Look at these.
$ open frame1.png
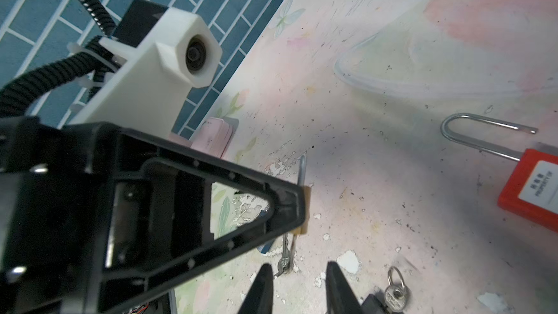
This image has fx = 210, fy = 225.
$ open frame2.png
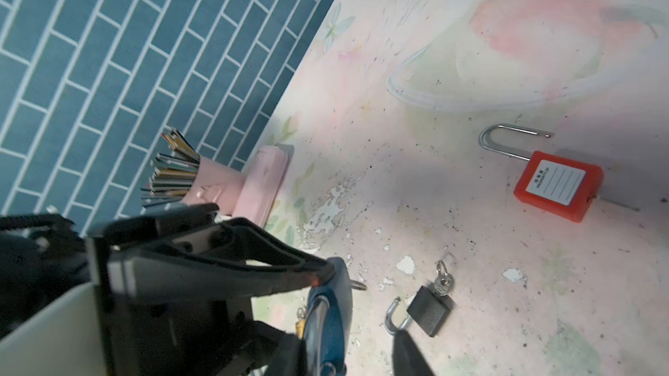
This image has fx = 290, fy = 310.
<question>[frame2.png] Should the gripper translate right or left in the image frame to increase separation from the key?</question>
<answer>Left</answer>
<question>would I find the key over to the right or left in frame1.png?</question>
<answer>Right</answer>
